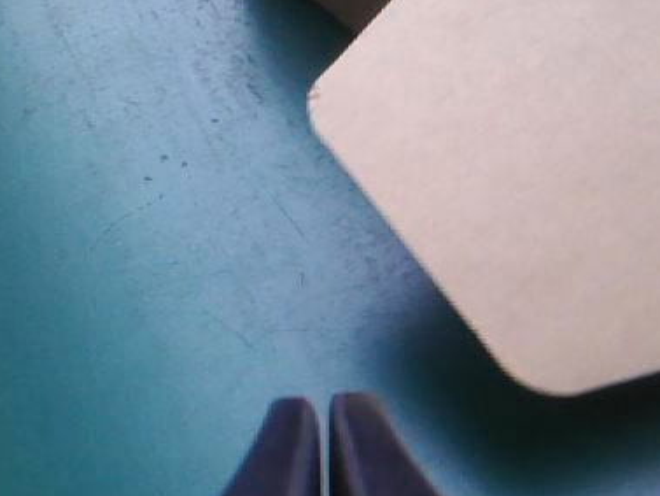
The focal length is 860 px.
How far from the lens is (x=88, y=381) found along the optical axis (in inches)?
11.49

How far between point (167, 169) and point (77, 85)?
0.234 ft

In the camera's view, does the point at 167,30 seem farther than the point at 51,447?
Yes

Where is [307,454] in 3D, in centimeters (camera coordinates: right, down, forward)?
(-0.3, 2.3, 9.9)

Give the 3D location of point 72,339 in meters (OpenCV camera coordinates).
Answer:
(-0.090, 0.032, 0.302)

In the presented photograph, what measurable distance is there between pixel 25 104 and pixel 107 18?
0.066 m

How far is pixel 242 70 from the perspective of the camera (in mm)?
389

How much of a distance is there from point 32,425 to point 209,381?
5.8cm

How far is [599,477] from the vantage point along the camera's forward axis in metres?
0.267

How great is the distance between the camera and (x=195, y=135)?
1.195ft

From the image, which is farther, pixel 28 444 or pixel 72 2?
pixel 72 2

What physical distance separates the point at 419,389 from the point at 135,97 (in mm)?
187

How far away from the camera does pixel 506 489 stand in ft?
0.869

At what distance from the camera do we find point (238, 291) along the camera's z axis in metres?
0.313

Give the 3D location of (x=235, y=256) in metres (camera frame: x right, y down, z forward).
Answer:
(-0.035, 0.003, 0.323)

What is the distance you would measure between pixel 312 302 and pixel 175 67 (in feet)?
0.482

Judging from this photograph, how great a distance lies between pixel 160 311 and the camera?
30.9cm

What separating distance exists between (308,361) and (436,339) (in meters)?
0.045

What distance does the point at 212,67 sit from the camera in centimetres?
39.2

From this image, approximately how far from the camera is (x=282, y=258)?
1.053 ft
